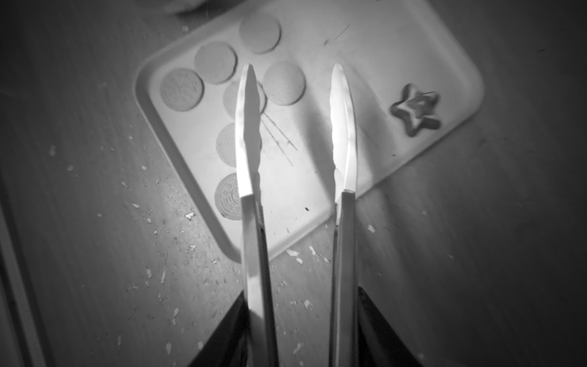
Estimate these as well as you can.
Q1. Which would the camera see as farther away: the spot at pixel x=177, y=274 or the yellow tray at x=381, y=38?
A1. The yellow tray at x=381, y=38

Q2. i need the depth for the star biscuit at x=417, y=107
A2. 20.2 centimeters

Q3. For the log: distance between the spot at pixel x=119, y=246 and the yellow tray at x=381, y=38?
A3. 33.2 centimeters

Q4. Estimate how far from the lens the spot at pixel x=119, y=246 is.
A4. 19.6 centimeters

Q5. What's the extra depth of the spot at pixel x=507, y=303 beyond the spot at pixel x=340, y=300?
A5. 13.1 centimeters

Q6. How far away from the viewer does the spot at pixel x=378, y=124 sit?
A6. 21.4 centimeters

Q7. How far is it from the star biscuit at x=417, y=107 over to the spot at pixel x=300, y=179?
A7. 13.2 centimeters

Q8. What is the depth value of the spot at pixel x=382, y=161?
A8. 21.0 centimeters

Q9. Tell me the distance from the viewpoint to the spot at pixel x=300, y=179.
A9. 20.5 centimeters

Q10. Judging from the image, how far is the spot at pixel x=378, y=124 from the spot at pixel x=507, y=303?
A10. 20.3 centimeters

